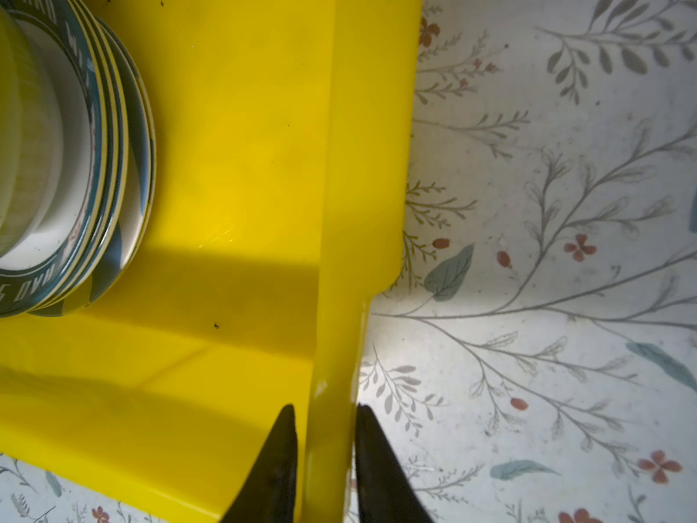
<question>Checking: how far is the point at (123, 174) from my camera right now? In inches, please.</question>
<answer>6.0 in</answer>
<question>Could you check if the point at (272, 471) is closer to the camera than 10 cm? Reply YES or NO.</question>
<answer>YES</answer>
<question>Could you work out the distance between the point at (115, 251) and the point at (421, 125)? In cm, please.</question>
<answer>19.0 cm</answer>
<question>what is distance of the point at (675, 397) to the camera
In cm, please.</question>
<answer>14.6 cm</answer>
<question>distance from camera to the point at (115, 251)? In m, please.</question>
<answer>0.167 m</answer>
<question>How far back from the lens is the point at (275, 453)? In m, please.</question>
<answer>0.067 m</answer>
